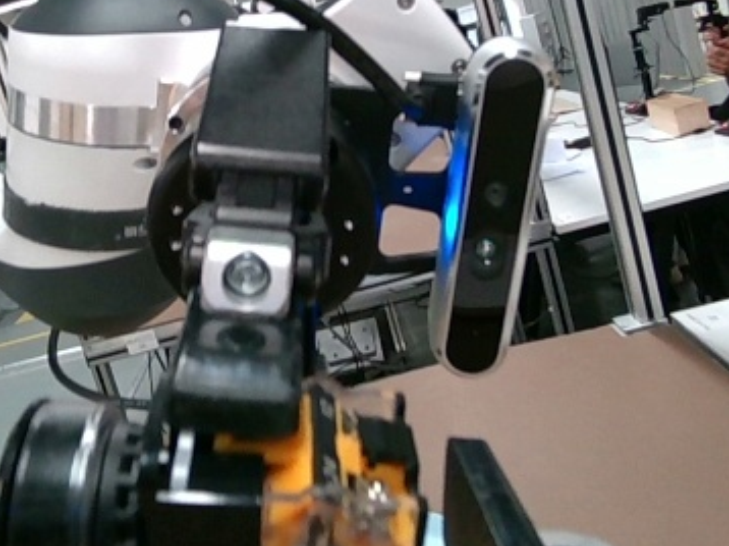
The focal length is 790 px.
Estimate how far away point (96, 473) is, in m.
0.167
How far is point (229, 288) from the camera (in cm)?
18.1
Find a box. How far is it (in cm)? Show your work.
Position in the image: (677, 113)
Endpoints: (648, 115), (707, 115)
Apparent size = 707 - 648 = 59 px
True size ≈ 18.2 cm
Depth = focal length * true size / apparent size = 790 * 18.2 / 59 = 243.7 cm
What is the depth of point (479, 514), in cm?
12.1
